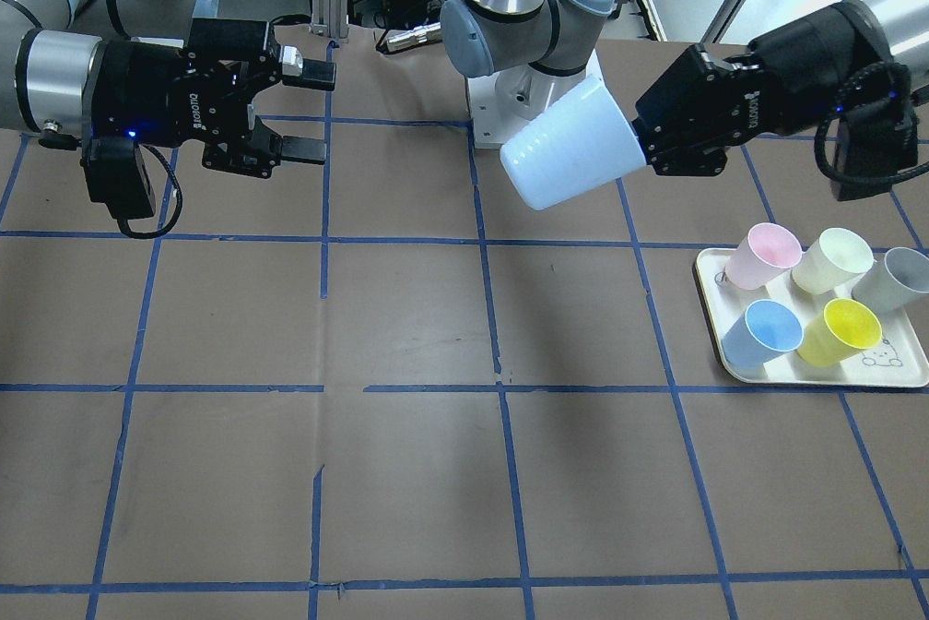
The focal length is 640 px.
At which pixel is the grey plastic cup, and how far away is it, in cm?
(890, 282), 89.6 cm
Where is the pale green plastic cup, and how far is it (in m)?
(838, 255), 0.939 m
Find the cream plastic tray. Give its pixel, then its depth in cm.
(780, 330), 86.8 cm
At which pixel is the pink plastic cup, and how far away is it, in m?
(766, 251), 0.942 m
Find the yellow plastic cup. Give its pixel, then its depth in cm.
(843, 328), 88.4 cm
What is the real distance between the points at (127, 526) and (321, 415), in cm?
26.1
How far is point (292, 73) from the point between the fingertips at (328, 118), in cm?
6.2
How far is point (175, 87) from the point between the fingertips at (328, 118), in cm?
11.7
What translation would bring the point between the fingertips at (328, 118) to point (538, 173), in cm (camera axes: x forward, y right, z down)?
-4.9, 15.4, 5.3
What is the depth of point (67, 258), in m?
0.936
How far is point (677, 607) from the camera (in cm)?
73.9
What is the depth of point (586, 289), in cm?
94.9
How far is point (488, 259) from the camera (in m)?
0.964
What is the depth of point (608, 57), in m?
1.200
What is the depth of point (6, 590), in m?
0.716
